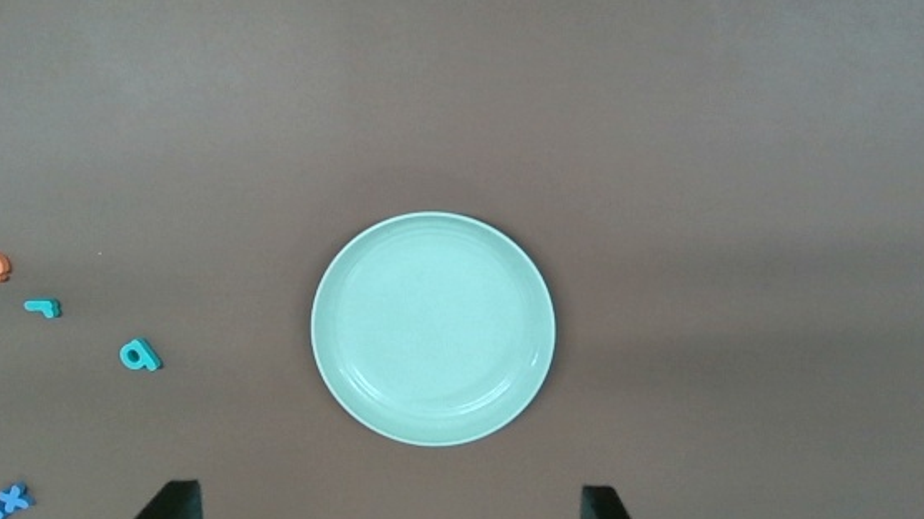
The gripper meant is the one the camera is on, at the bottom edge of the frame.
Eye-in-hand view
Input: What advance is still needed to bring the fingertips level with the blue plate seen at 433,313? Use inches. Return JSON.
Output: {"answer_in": 14.8}
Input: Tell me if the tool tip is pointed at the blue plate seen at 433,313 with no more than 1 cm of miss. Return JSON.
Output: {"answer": false}
